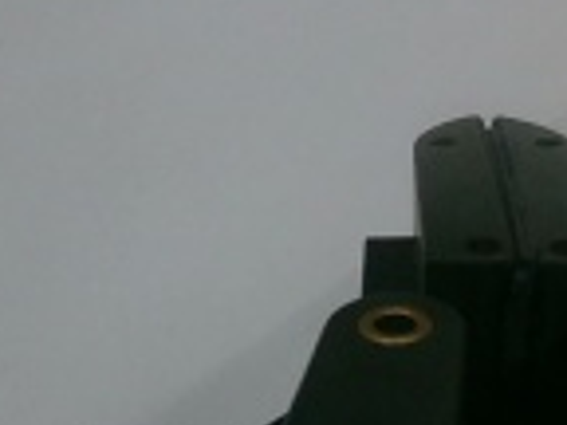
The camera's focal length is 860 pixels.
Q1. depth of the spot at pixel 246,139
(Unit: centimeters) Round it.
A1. 24

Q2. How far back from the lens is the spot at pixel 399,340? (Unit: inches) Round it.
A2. 3

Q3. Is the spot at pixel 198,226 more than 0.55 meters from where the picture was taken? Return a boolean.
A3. False

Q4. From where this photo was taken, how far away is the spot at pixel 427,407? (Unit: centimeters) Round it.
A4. 7

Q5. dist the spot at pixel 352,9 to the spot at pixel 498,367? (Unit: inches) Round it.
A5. 7

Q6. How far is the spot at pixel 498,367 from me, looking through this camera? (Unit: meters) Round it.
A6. 0.08

